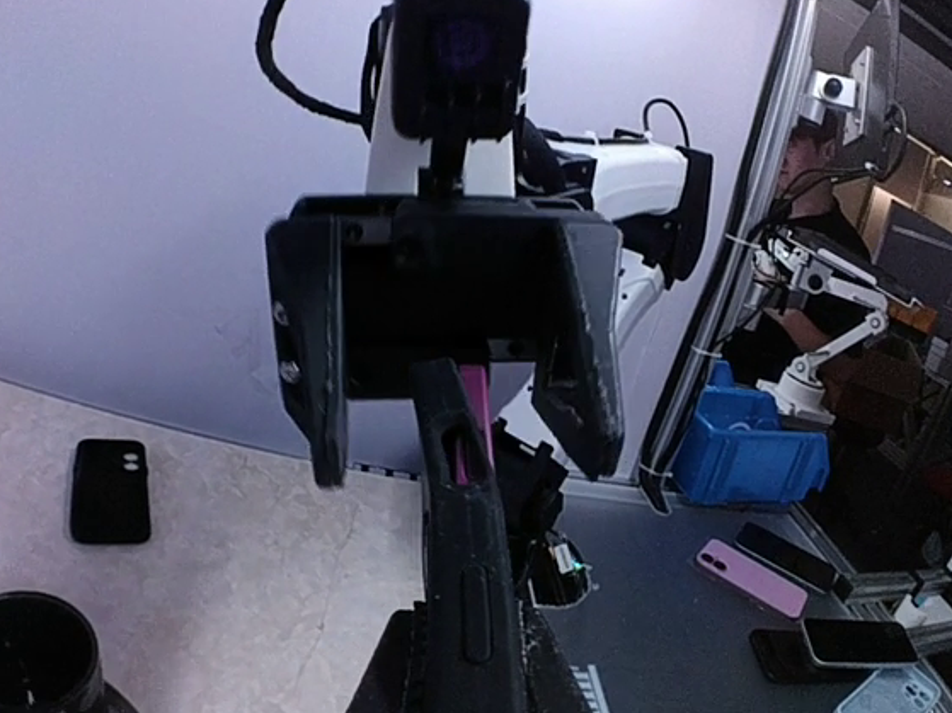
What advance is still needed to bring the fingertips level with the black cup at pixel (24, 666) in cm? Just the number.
8.8
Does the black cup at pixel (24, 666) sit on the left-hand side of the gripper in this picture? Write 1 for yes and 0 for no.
1
